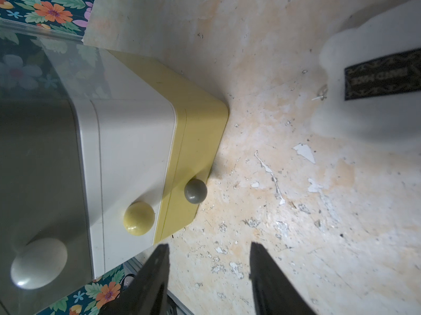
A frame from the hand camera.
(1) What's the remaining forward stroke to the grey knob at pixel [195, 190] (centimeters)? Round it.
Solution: 11 centimeters.
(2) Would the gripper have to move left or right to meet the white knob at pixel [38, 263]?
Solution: Left.
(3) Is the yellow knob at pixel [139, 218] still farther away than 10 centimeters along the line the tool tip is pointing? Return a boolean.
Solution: False
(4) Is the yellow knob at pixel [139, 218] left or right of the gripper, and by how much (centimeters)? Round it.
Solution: Left: 6 centimeters.
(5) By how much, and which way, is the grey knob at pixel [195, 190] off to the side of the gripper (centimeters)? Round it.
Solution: Left: 1 centimeter.
